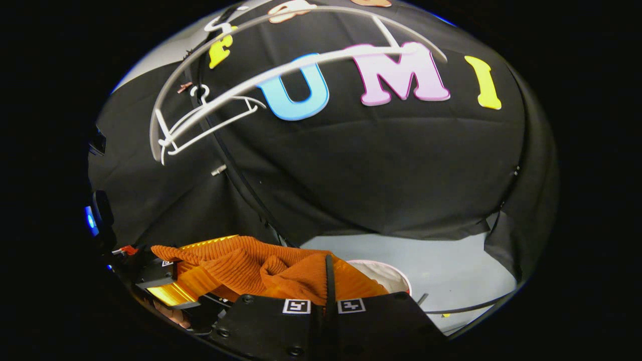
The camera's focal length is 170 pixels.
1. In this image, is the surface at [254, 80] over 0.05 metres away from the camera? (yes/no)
Yes
